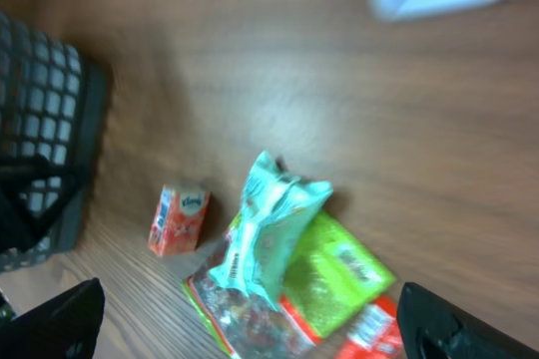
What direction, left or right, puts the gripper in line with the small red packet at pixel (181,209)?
left
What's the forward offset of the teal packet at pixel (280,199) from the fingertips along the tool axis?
about 16.8 centimeters
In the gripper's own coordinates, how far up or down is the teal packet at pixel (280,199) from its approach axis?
5.8 centimeters down
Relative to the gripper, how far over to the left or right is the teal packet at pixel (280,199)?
2.4 centimeters to the right
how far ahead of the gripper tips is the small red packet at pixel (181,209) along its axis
about 21.7 centimeters
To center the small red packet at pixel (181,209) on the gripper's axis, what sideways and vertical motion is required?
7.3 centimeters to the left, 9.6 centimeters down
